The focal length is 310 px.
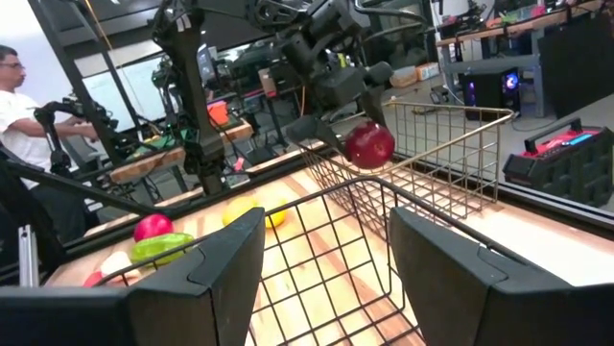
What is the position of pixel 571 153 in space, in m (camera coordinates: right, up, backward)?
(1.204, 0.078, -1.406)

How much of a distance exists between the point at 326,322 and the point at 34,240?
633 mm

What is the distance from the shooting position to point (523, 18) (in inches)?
115.39

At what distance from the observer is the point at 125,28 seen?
3.258 metres

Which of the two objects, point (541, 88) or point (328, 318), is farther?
point (541, 88)

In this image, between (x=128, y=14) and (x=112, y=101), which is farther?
(x=128, y=14)

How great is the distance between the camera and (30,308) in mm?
36

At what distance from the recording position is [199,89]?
658 millimetres

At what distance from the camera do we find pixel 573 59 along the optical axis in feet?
9.011

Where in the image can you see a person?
(13,117)

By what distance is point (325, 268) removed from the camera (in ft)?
1.314

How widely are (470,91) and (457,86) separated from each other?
0.325 meters

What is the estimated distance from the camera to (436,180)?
1.657 ft

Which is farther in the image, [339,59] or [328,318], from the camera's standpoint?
[339,59]

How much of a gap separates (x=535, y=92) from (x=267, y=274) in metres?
3.375

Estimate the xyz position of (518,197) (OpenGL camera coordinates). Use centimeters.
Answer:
(27.3, -3.4, -39.8)

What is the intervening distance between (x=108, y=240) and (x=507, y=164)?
1.592m

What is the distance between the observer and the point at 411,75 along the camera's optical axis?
449.9cm
